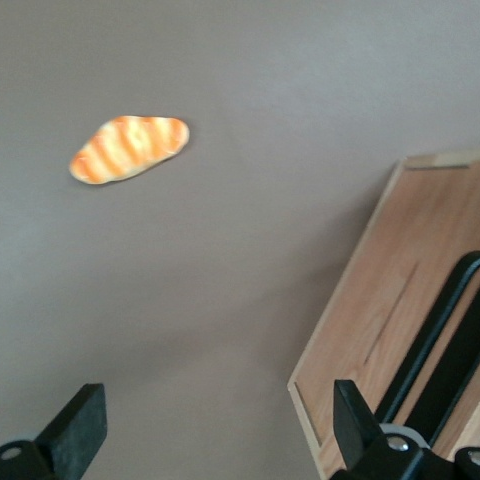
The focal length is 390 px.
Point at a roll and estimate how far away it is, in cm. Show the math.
Position in the image: (129, 149)
Edges: (71, 173), (179, 120)
Size in the image = √((179 - 71)² + (173 - 120)²) = 120 px
Real size ≈ 13.3 cm
Depth = focal length · real size / size in the image = 390 · 13.3 / 120 = 43.2 cm
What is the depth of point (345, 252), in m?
0.50
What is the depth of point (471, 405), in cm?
23.4
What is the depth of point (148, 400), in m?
0.51
